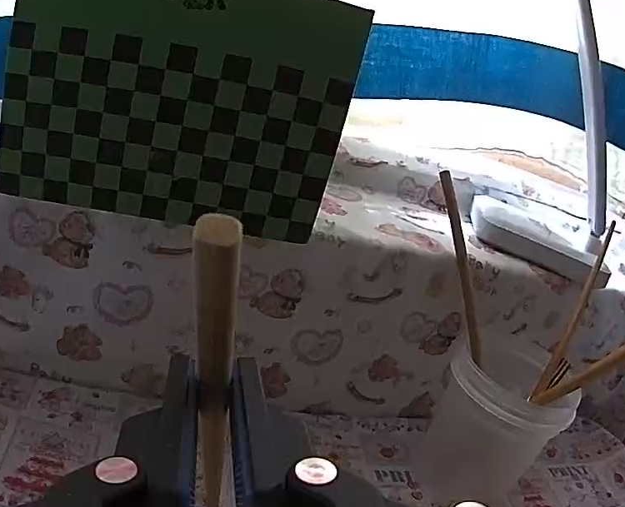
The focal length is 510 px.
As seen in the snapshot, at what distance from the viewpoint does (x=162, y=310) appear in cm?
30.6

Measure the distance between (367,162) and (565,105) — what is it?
19.3 centimetres

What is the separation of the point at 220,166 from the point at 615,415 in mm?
510

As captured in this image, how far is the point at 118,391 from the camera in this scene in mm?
326

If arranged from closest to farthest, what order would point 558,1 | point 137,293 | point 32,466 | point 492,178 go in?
point 32,466 → point 137,293 → point 558,1 → point 492,178

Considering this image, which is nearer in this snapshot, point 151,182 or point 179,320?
point 151,182

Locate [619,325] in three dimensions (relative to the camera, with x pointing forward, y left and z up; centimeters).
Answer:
(43.0, -30.2, -7.0)

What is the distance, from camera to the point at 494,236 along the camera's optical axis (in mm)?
386

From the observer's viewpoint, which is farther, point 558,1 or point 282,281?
point 558,1

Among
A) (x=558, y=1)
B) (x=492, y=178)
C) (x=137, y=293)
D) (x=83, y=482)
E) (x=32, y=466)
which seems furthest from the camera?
(x=492, y=178)

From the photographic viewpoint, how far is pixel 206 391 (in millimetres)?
114

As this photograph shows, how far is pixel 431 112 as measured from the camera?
422 mm

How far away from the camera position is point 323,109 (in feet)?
0.829

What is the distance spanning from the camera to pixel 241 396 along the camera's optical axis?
0.350ft

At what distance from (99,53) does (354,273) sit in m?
0.202

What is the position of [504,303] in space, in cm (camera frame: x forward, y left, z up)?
(37.5, -15.0, -3.8)

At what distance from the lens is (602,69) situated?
1.191 ft

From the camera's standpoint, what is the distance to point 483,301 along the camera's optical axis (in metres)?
0.369

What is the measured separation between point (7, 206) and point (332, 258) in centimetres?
19.8

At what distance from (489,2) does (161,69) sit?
302 millimetres

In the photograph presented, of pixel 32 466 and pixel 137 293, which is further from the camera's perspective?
pixel 137 293

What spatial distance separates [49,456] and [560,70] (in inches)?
19.28

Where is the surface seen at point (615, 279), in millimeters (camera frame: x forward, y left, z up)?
(432, -295, -26)
